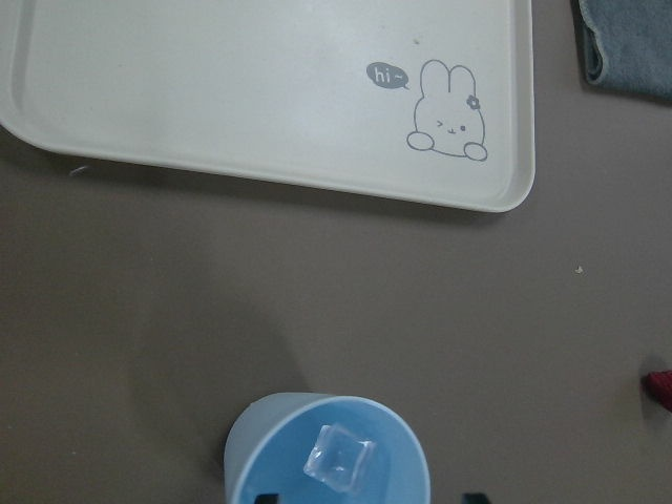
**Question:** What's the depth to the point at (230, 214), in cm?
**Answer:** 25.5

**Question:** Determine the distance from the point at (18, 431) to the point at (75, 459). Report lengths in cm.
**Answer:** 2.7

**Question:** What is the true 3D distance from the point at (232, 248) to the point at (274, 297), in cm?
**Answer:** 3.4

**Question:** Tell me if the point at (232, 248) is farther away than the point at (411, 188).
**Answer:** nope

